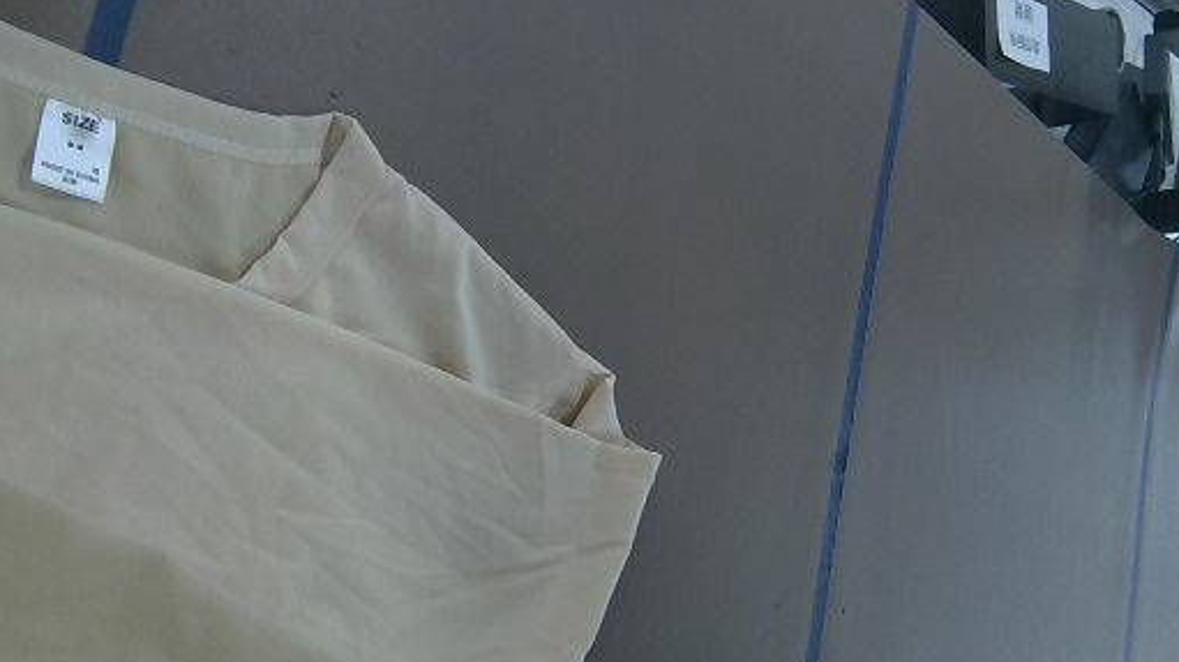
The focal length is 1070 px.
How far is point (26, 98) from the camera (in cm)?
30.0
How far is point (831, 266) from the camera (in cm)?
55.8
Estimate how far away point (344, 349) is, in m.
0.36
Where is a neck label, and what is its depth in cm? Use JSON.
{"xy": [77, 148], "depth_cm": 30.7}
